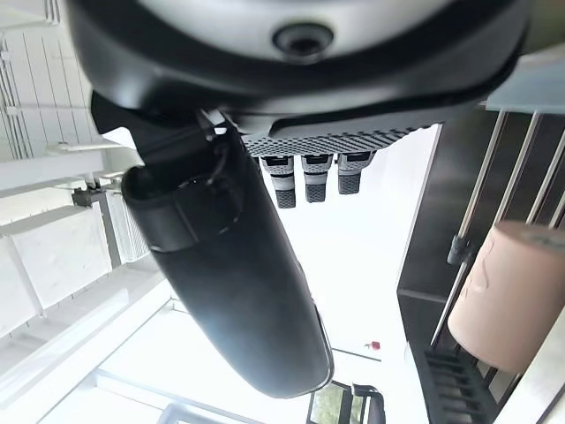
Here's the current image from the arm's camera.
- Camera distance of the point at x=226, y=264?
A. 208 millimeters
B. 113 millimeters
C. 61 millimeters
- C
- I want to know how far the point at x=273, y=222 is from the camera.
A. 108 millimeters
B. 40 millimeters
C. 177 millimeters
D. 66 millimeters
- D
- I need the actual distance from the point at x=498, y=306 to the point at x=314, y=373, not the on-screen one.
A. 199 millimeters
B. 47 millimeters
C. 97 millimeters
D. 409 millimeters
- A
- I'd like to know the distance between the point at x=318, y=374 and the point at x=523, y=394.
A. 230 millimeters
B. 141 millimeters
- B
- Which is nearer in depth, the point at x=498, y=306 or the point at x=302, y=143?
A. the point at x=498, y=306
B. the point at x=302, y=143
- B
